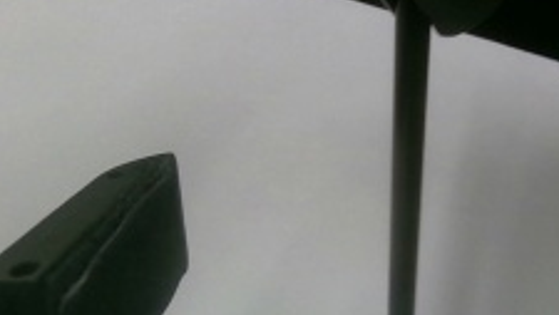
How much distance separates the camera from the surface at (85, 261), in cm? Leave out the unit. 6.8
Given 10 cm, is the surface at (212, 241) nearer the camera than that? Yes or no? no
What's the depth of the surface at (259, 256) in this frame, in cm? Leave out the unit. 24.0
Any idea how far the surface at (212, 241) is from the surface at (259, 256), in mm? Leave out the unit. 22
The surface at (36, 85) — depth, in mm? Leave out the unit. 331
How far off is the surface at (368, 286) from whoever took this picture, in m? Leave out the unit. 0.232
